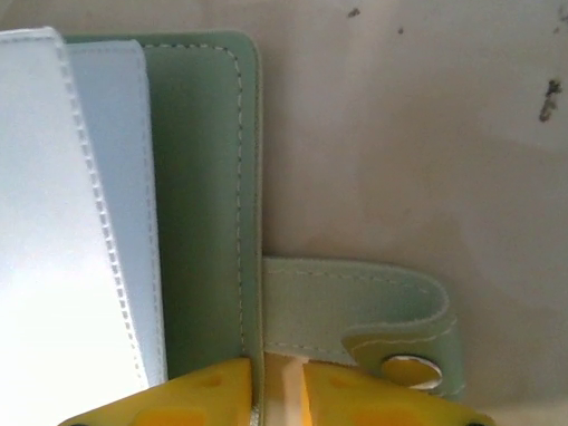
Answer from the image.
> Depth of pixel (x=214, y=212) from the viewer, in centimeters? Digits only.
8.0
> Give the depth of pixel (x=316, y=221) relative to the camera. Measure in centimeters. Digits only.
8.2
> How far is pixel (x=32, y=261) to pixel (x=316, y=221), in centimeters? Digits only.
5.2
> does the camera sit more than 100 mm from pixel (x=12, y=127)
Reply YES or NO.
NO
